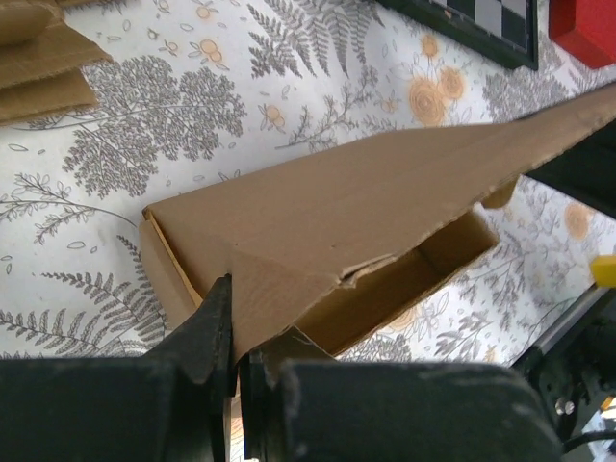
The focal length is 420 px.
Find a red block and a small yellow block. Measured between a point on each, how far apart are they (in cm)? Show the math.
Red block: at (590, 26), depth ≈ 43.5 cm
Small yellow block: at (613, 269), depth ≈ 40.6 cm
Offset across the image ≈ 25.5 cm
Depth offset = 43.5 - 40.6 = 2.9 cm
Total distance = sqrt(offset across the image^2 + depth offset^2) = sqrt(25.5^2 + 2.9^2) = 25.7 cm
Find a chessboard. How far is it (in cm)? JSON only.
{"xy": [491, 24], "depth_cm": 37.1}
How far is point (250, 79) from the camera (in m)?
0.282
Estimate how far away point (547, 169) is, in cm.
20.3
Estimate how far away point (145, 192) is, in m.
0.242
